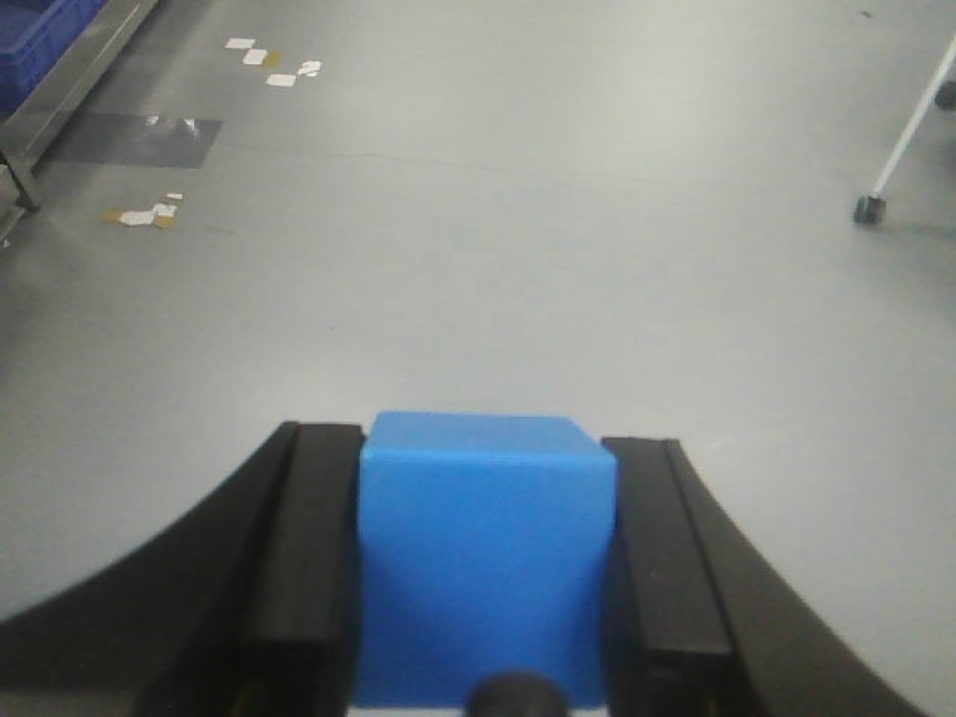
Measured from the camera, the blue block is 0.09 m away.
For the blue block, the width is 0.03 m.
